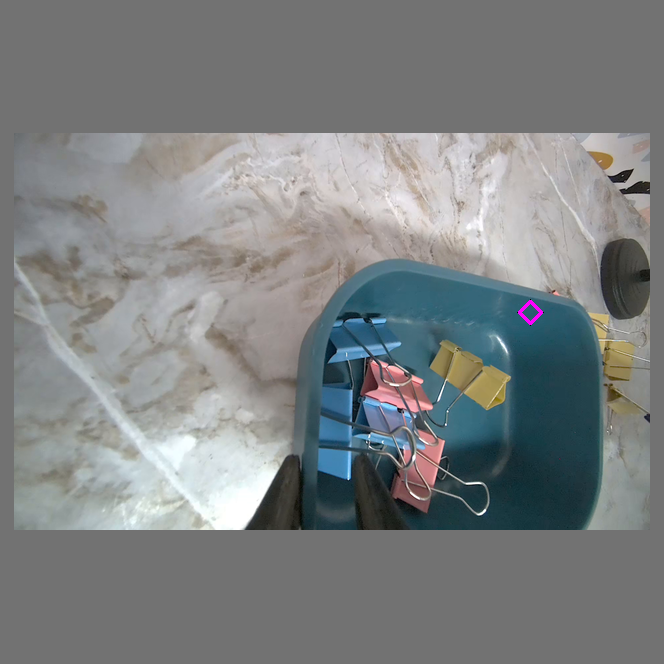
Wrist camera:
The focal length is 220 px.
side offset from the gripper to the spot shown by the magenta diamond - Right by 156 millimeters.
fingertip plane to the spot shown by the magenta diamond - 100 millimeters.
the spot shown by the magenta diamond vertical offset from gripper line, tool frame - Up by 27 millimeters.
